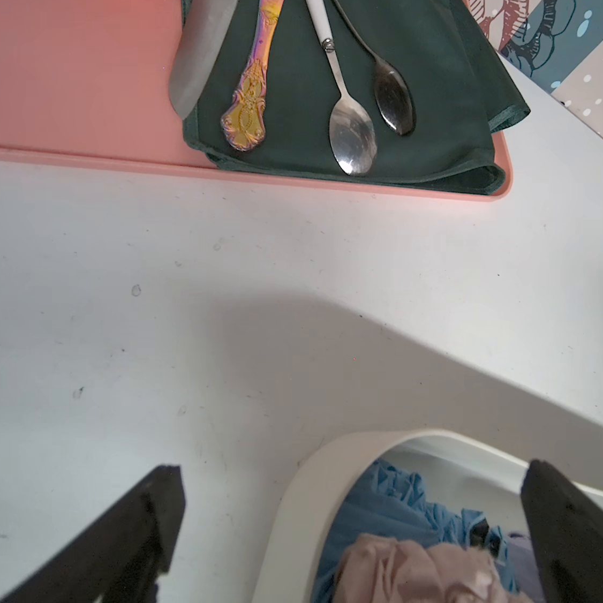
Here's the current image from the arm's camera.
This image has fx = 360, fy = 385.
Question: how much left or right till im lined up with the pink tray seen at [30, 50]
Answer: Left by 0.165 m

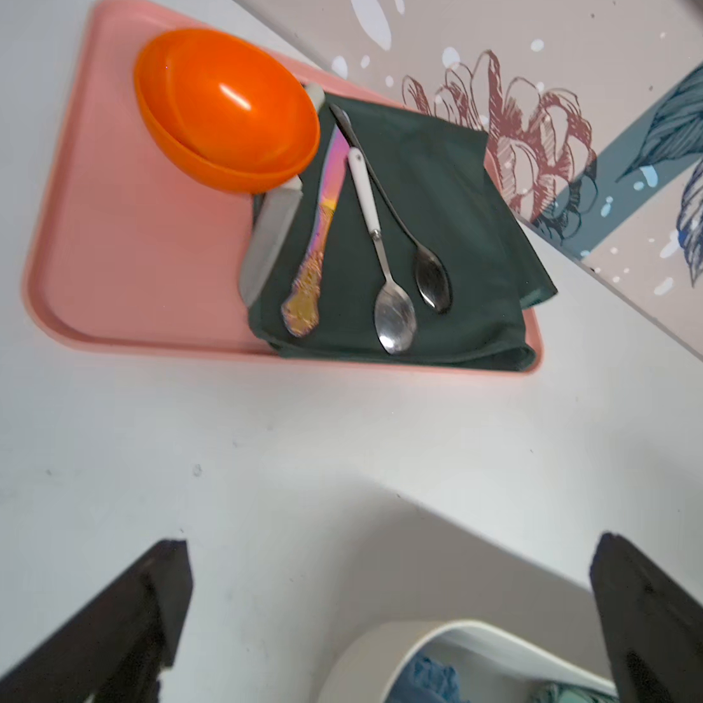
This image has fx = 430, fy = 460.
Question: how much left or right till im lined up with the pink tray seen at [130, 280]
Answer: Left by 0.153 m

